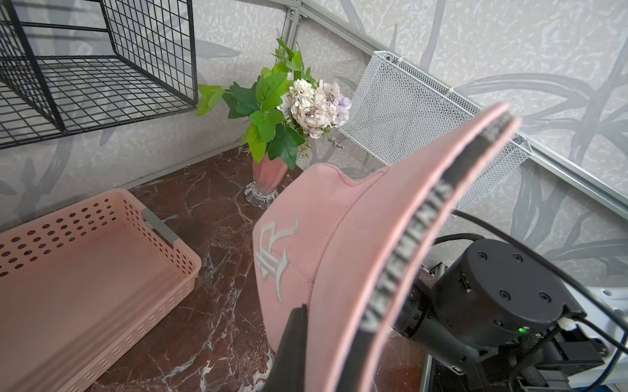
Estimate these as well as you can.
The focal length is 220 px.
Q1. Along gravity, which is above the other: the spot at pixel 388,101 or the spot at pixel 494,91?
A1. The spot at pixel 494,91

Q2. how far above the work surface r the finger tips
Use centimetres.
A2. About 35 cm

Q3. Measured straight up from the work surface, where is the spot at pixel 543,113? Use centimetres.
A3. About 42 cm

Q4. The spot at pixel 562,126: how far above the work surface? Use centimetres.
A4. About 42 cm

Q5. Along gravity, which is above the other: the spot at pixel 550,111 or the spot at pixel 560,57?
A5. The spot at pixel 560,57

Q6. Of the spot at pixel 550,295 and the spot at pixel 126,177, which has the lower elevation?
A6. The spot at pixel 126,177

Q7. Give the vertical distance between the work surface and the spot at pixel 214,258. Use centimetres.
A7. About 0 cm

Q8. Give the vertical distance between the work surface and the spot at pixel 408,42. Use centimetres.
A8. About 41 cm

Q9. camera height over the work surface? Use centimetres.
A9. About 45 cm

